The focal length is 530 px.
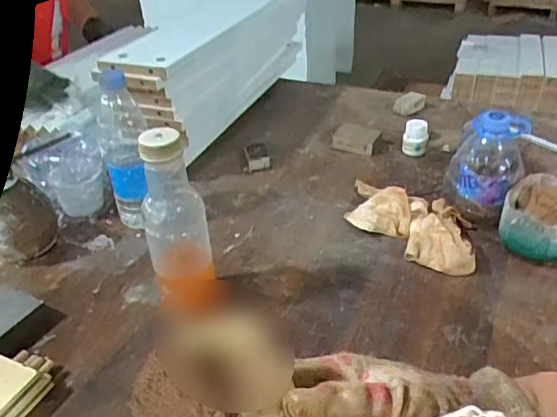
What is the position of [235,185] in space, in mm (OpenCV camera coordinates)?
(-64, -34, 798)

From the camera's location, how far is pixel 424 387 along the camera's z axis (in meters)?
0.233

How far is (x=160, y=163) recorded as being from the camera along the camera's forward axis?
0.490 metres

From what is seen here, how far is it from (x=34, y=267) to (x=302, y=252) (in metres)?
0.330

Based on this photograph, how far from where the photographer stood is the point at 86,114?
83.8 cm

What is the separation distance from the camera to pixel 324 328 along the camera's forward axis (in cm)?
56.3

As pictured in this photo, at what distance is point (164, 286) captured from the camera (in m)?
0.562

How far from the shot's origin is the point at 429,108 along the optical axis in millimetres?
991

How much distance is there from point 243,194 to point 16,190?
0.296 meters

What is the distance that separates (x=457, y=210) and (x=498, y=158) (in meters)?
0.084

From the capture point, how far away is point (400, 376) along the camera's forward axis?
0.776 ft

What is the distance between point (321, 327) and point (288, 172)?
1.044 ft

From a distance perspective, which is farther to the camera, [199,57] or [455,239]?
[199,57]

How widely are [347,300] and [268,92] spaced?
1.731 feet

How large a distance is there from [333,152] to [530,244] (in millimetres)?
356

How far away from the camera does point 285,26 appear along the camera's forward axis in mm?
1054

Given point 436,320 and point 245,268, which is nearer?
point 436,320

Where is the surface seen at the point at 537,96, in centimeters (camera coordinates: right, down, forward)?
(87.5, -37.8, 180.2)

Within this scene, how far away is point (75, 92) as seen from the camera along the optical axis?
0.870 meters

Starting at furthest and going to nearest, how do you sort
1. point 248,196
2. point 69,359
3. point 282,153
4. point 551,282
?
point 282,153 → point 248,196 → point 551,282 → point 69,359

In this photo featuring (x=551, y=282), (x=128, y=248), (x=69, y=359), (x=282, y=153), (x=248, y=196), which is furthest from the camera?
(x=282, y=153)

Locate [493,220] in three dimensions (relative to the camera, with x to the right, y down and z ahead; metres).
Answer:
(0.269, 0.014, 0.666)
